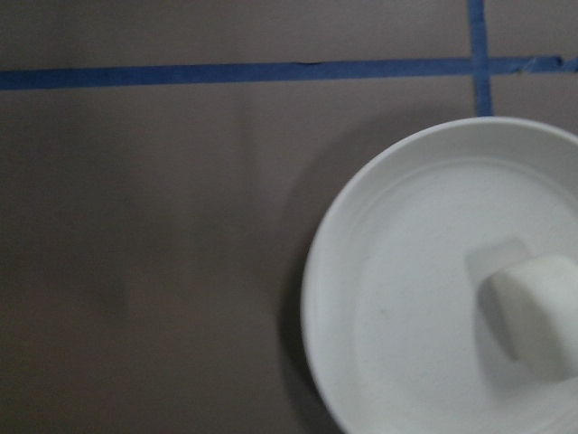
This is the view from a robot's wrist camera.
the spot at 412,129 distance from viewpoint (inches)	9.8
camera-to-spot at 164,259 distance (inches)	9.3
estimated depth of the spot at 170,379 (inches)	9.2
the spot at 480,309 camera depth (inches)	9.7
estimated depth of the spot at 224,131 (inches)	9.5
